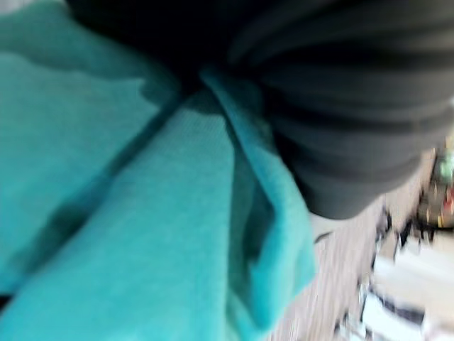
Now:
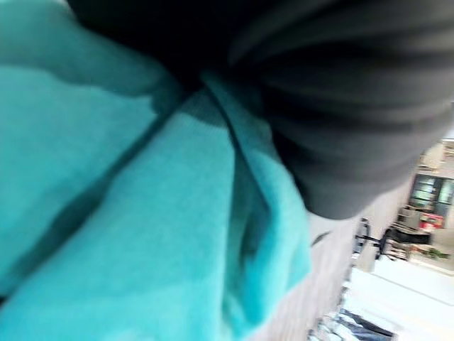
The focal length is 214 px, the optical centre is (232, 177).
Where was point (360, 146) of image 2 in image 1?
on the gripper
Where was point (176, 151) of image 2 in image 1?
moved
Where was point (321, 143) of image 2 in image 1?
on the gripper
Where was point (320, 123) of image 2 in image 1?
on the gripper
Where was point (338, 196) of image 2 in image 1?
on the gripper
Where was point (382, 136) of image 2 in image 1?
on the gripper
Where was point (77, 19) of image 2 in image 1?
on the gripper
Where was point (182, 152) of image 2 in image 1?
moved
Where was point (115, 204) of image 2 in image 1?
moved
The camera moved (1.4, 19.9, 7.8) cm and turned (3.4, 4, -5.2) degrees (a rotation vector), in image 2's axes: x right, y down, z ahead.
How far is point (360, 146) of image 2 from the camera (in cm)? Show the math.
Match in image 1: it moves with the camera, so can't triangulate
Estimated depth ≈ 6.6 cm
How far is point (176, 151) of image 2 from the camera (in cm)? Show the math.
Match in image 1: it moved, so can't triangulate
Estimated depth ≈ 6.6 cm
